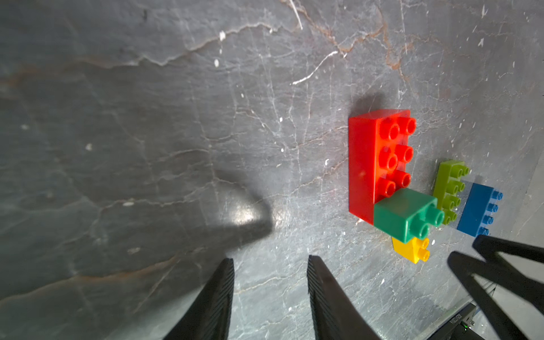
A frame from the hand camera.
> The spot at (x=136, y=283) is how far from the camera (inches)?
3.1 inches.
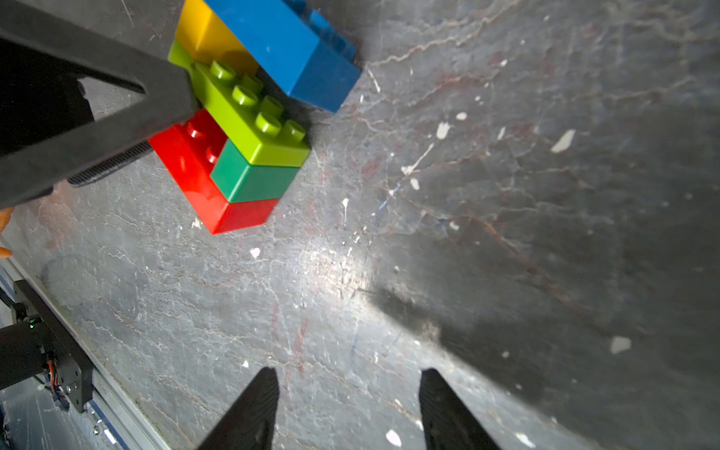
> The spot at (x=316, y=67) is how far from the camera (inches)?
3.6 inches.
